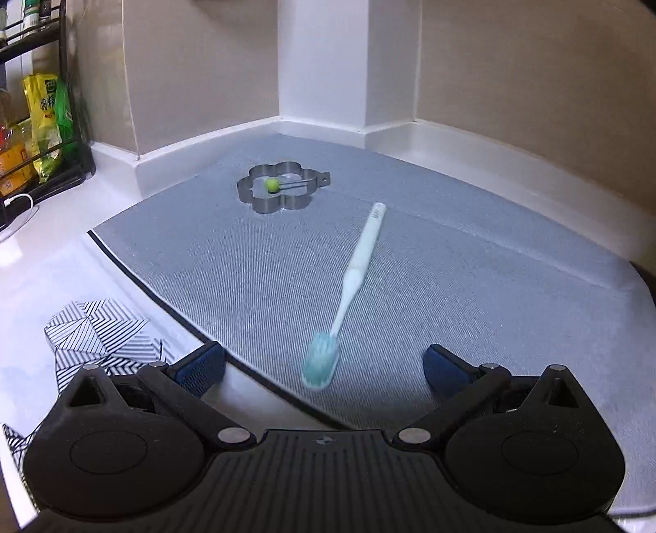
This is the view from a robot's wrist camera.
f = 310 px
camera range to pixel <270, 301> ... 7 inches.
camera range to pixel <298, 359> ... 6 inches.
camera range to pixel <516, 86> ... 12 inches.
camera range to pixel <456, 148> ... 16 inches.
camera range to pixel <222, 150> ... 14 inches.
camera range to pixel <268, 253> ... 9 inches.
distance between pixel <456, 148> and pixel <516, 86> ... 5 inches.
